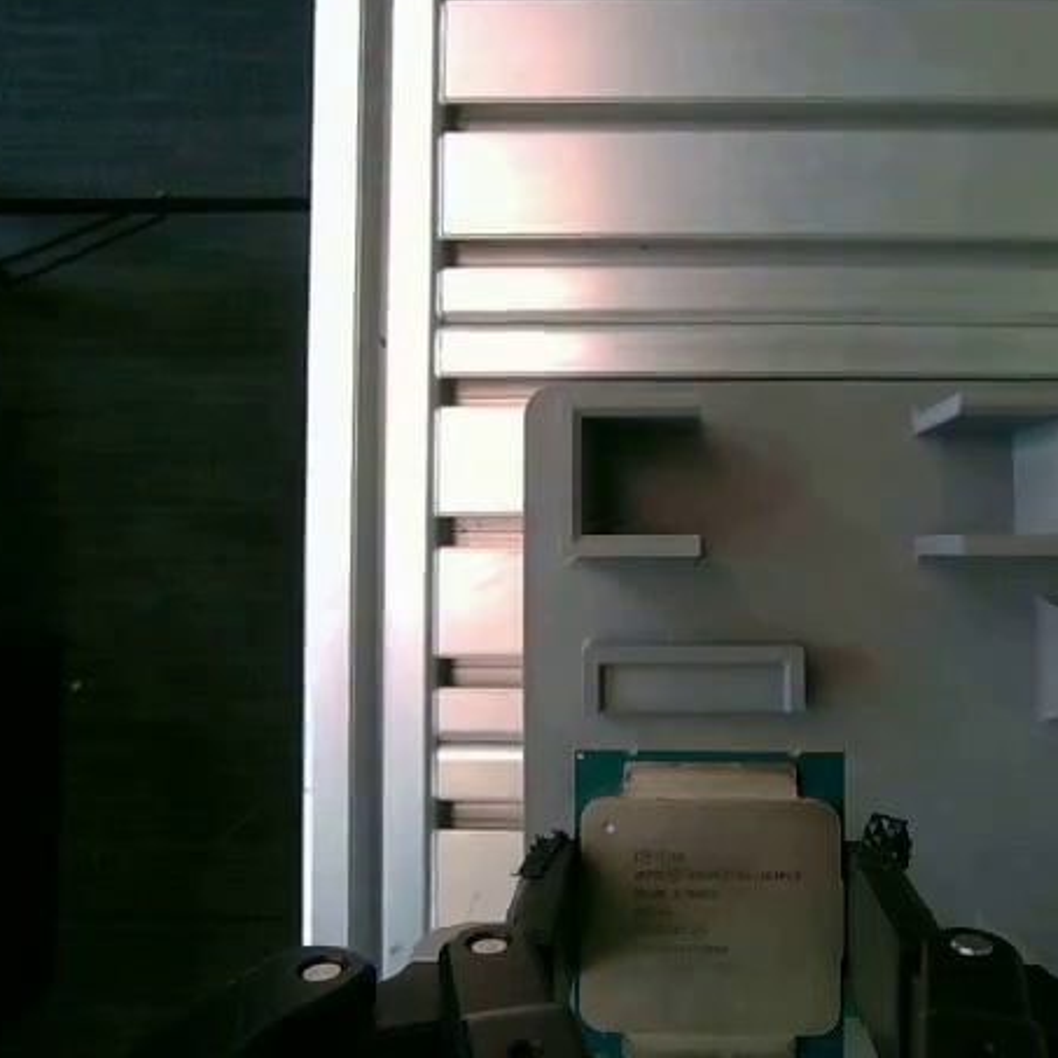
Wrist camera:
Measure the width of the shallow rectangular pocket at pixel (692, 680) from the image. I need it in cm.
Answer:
1.9 centimeters
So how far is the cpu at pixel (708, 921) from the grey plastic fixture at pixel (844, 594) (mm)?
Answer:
120 millimeters
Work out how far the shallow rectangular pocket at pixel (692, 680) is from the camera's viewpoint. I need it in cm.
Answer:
24.4 centimeters
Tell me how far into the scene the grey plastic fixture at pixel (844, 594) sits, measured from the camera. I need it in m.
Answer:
0.253 meters
